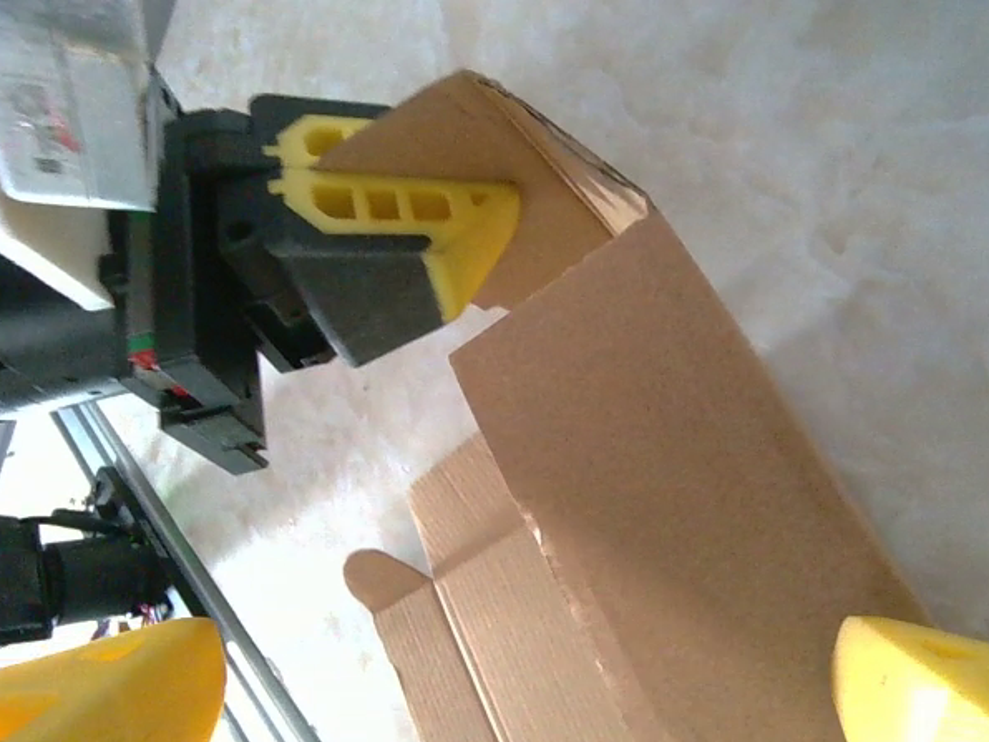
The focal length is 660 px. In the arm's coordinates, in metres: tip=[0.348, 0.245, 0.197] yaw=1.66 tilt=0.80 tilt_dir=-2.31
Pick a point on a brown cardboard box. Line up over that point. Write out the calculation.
Brown cardboard box: at (652, 560)
Spot straight below the gripper: (608, 621)
Gap right in the image ~ 0.008 m
Gap up in the image ~ 0.010 m
Image right, in the arm's axes = (cos(yaw), sin(yaw)) = (cos(1.66), sin(1.66)) = (-0.089, 0.996)
Image up, in the arm's axes = (-sin(yaw), cos(yaw)) = (-0.996, -0.089)
Move = gap right * image right + gap up * image up = 0.008 * (-0.089, 0.996) + 0.010 * (-0.996, -0.089) = (-0.011, 0.007) m
Target = tip + move = (0.348, 0.245) + (-0.011, 0.007) = (0.337, 0.252) m
Distance to move = sqrt((-0.011)**2 + 0.007**2) = 0.013 m
Lined up already (within 0.02 m)? 0.013 < 0.02, so yes
